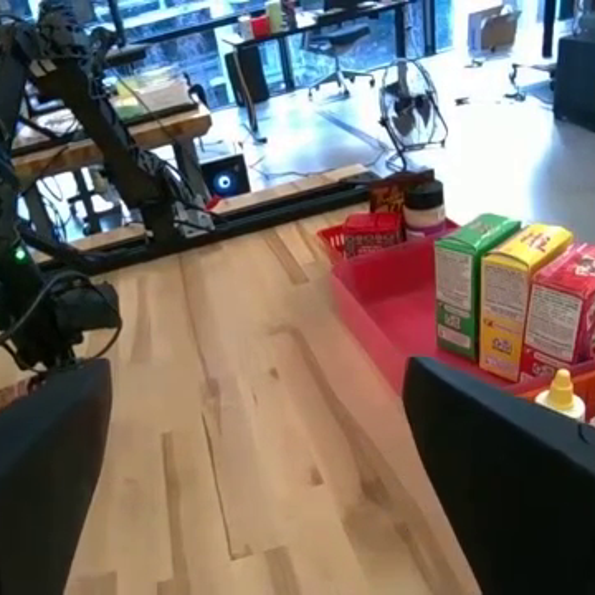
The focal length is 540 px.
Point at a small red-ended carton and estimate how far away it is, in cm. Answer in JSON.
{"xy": [580, 283], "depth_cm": 39.0}
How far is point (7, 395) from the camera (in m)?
0.571
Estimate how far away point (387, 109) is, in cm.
336.0
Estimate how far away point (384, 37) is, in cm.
453.7
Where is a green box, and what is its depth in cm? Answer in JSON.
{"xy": [471, 240], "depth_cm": 47.1}
